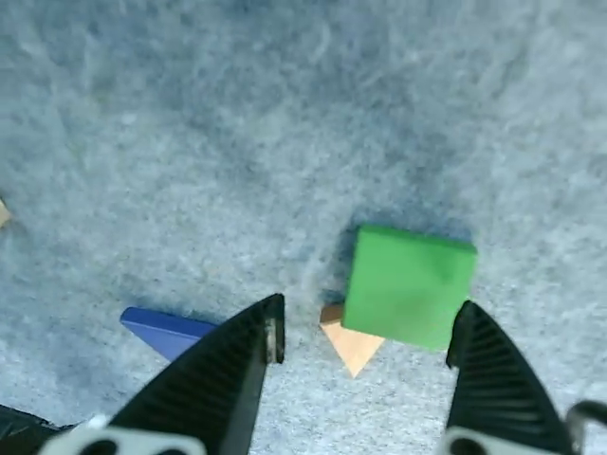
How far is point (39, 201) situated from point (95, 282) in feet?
0.131

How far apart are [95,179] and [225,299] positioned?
64 millimetres

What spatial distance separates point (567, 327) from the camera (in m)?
0.144

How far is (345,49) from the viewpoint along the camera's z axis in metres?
0.105

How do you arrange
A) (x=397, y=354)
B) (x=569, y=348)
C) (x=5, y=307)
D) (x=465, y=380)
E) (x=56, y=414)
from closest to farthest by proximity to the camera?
(x=465, y=380) < (x=569, y=348) < (x=397, y=354) < (x=5, y=307) < (x=56, y=414)

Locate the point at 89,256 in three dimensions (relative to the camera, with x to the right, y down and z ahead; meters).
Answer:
(-0.088, 0.011, 0.167)

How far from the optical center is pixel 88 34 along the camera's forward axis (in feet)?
0.372

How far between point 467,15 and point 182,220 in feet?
0.344

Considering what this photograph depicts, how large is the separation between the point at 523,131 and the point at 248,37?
7.3 cm

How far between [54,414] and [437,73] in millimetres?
291

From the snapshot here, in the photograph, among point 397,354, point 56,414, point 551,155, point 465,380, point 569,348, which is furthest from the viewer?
point 56,414

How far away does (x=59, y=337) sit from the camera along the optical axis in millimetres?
207

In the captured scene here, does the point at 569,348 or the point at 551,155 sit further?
the point at 569,348

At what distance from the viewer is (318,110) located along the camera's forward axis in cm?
11.5

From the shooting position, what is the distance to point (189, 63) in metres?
0.113

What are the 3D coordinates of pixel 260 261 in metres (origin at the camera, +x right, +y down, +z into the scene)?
(-0.020, 0.012, 0.153)

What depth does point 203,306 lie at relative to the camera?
0.174 meters

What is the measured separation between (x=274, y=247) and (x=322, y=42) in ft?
0.228

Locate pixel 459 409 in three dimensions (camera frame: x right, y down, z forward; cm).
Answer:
(2.8, 3.5, 8.2)

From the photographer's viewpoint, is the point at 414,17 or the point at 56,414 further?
the point at 56,414

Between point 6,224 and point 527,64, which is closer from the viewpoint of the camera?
point 527,64

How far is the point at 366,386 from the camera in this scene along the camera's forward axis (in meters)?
0.188

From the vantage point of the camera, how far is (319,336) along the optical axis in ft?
0.567
